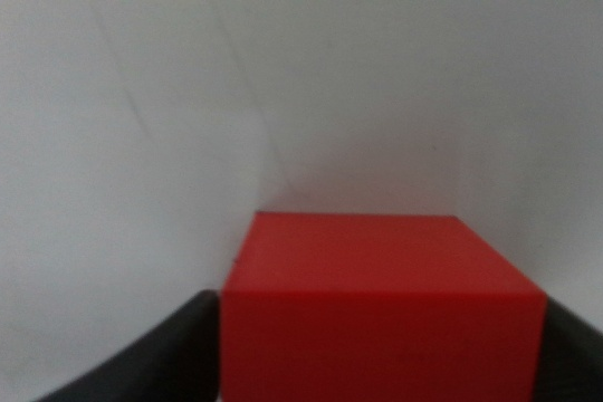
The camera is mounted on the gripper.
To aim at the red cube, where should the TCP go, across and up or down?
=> Right: 0.1 cm; up: 2.2 cm.
